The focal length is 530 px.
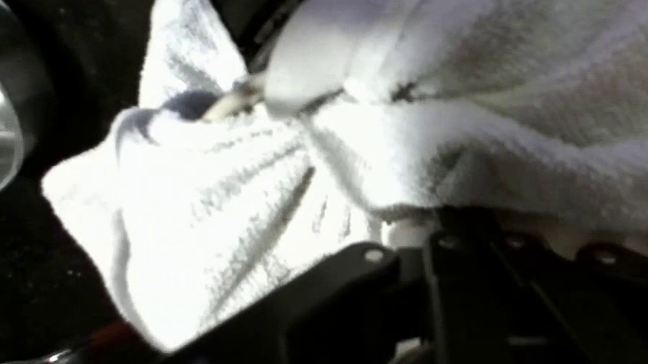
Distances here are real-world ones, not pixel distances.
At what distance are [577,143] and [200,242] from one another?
0.115 meters

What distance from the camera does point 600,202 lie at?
0.401 ft

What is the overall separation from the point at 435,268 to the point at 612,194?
4.7 centimetres

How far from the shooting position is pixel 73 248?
0.343 metres

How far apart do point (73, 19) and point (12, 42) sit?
27 mm

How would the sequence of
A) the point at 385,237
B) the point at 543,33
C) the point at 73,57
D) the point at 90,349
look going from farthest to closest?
the point at 90,349 > the point at 73,57 > the point at 385,237 > the point at 543,33

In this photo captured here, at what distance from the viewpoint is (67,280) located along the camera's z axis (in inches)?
14.37

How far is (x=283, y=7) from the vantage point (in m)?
0.216

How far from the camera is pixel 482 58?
12.2 centimetres

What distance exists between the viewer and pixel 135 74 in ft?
0.842

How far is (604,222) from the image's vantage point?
4.96 inches

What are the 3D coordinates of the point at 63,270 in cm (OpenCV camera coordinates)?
(-16.9, 5.7, 35.9)

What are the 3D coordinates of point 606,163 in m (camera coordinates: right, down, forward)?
(0.064, -0.004, 0.118)

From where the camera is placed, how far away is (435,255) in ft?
0.388

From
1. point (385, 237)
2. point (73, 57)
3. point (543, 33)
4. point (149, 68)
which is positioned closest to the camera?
point (543, 33)

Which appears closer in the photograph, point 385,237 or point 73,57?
point 385,237

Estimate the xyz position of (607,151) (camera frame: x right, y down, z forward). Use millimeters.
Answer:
(65, -7, 120)

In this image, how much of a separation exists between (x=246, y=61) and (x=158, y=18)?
40 millimetres

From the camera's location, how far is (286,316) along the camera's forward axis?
0.101 meters

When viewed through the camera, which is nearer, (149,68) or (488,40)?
(488,40)

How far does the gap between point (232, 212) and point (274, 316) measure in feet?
0.240

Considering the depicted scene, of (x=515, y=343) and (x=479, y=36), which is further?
(x=479, y=36)

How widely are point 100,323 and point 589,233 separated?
13.62 inches
